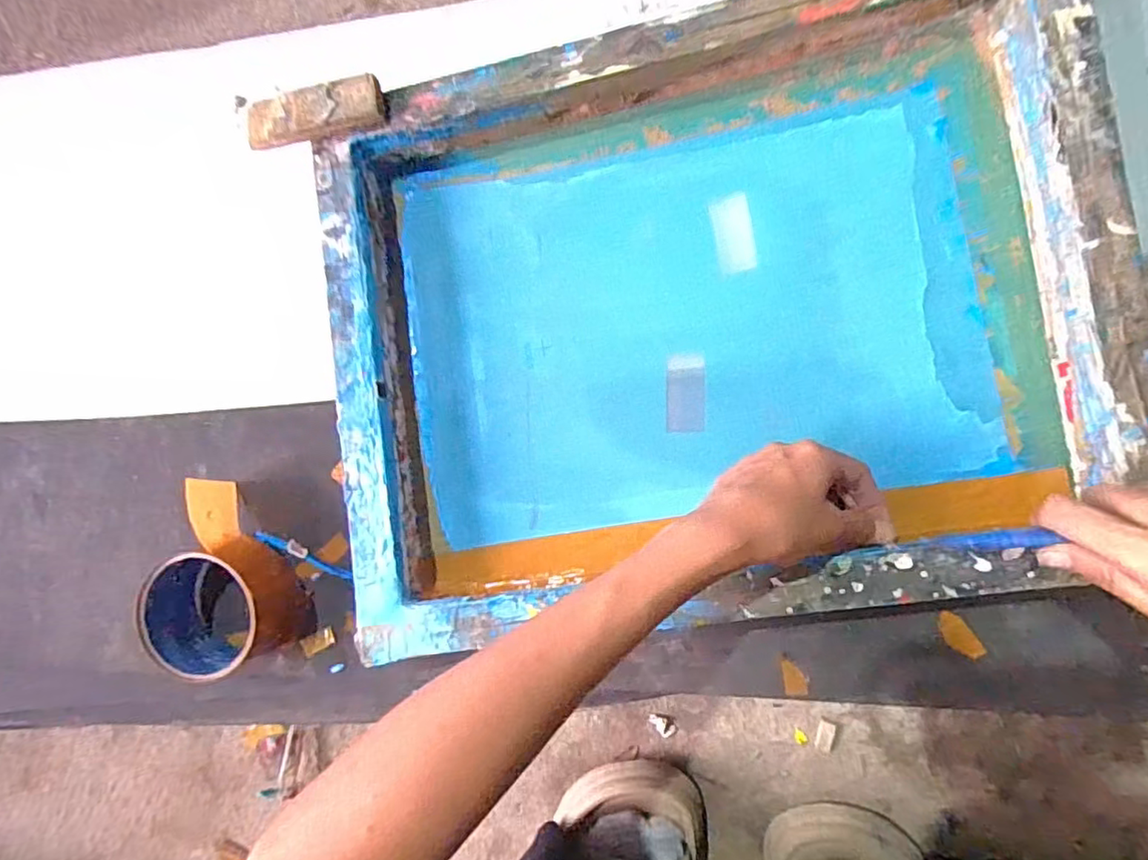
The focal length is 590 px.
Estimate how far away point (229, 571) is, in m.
0.38
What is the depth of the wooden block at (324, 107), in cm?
38.0
